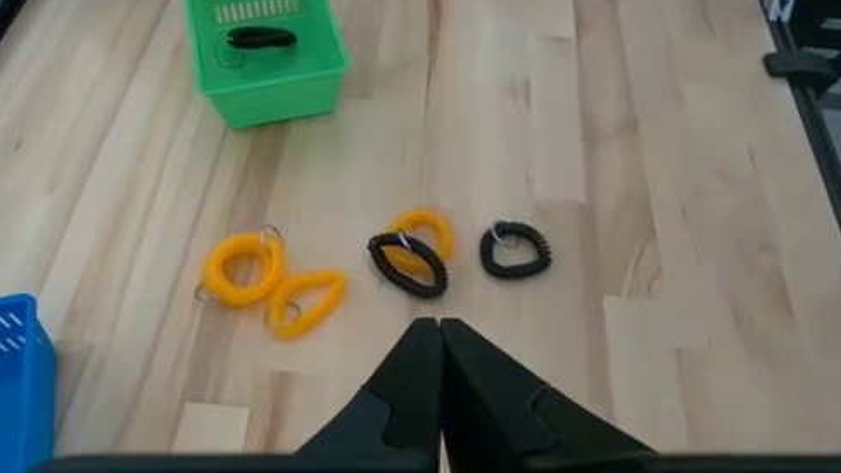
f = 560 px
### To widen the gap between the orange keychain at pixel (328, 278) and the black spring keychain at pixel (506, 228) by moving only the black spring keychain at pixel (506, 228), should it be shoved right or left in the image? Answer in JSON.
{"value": "right"}

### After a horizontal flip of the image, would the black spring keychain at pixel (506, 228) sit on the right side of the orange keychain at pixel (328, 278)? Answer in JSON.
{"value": "no"}

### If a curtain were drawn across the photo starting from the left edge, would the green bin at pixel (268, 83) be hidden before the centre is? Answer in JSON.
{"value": "yes"}

